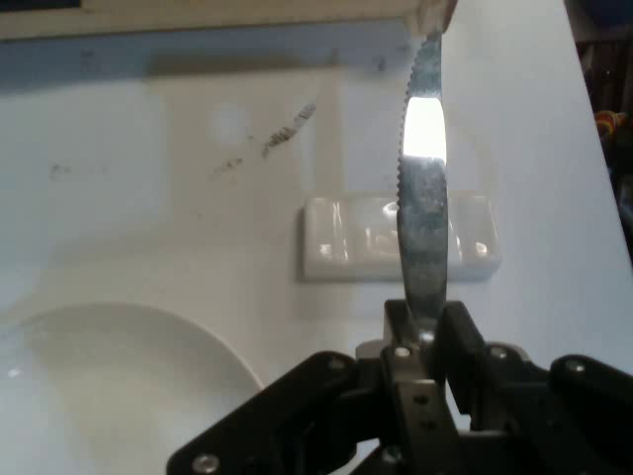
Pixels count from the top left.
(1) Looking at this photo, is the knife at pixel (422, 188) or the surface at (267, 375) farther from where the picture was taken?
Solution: The surface at (267, 375).
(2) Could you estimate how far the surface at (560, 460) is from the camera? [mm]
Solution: Approximately 95mm.
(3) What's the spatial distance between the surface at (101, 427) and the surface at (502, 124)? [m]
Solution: Approximately 0.279m.
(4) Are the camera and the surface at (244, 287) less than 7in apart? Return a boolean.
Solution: False
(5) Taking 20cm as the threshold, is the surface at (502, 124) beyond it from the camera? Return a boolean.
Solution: True
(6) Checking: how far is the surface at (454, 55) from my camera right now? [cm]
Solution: Approximately 38.1cm.
